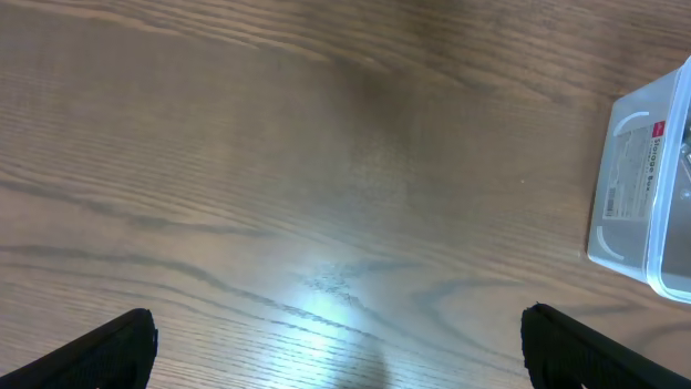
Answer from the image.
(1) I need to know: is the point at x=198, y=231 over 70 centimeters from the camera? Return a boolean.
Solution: False
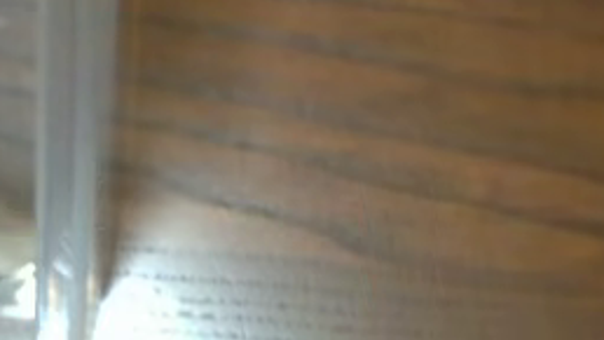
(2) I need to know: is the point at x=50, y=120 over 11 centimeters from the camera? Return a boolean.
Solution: True
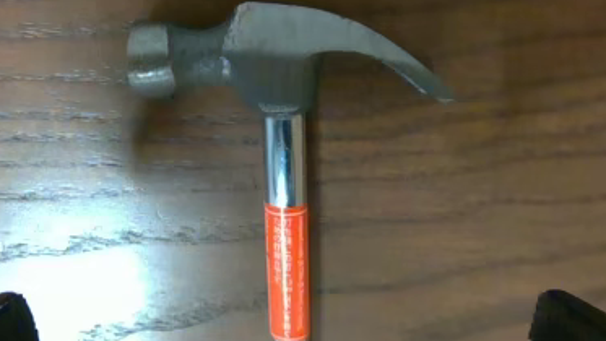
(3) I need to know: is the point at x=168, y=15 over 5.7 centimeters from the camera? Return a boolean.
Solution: True
